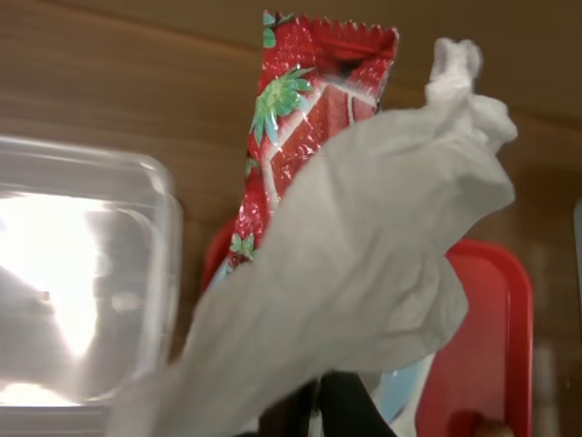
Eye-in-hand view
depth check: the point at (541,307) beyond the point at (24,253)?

Yes

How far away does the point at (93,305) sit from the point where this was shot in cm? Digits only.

31.5

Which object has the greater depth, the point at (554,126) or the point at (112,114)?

point at (554,126)

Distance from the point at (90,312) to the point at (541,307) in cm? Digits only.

40.5

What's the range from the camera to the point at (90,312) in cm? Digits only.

31.4

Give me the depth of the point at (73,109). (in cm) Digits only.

34.2

